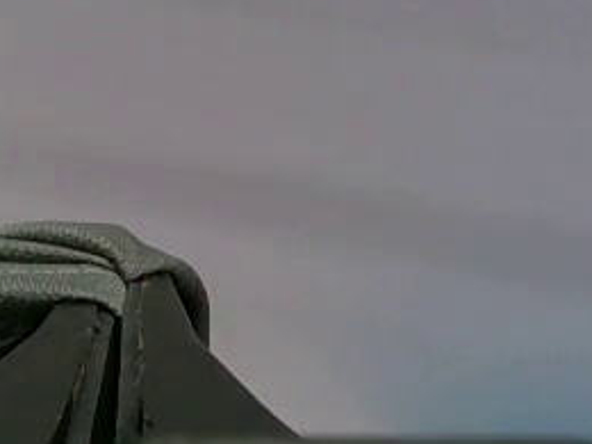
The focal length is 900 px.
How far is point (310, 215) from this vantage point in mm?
799

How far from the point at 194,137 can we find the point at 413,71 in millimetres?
193

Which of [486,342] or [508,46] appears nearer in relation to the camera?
[508,46]

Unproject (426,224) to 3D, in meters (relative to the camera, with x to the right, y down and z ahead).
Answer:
(0.109, 0.001, 0.790)

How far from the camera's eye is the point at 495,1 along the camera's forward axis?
0.696 m

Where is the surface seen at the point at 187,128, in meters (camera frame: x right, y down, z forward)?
(-0.095, -0.082, 0.774)

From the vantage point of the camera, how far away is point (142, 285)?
0.126 meters

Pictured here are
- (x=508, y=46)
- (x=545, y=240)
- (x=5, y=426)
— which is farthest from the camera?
(x=545, y=240)

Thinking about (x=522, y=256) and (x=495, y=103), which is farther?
(x=522, y=256)

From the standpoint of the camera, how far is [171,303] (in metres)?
0.118

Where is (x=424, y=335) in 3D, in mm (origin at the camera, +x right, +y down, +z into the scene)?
(114, 102, 841)

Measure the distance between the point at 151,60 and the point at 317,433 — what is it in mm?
406

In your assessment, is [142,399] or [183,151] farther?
[183,151]

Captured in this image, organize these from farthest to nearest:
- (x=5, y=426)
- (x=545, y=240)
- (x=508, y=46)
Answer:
(x=545, y=240) → (x=508, y=46) → (x=5, y=426)

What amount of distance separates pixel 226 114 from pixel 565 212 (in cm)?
29.1

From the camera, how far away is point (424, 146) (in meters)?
0.758

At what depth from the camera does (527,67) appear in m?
0.716

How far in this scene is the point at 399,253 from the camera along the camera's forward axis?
805mm

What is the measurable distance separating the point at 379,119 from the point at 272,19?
121mm

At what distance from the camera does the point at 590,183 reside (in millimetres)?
756

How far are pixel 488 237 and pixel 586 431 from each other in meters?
0.218

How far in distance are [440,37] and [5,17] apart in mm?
367

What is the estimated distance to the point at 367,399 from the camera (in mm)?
880
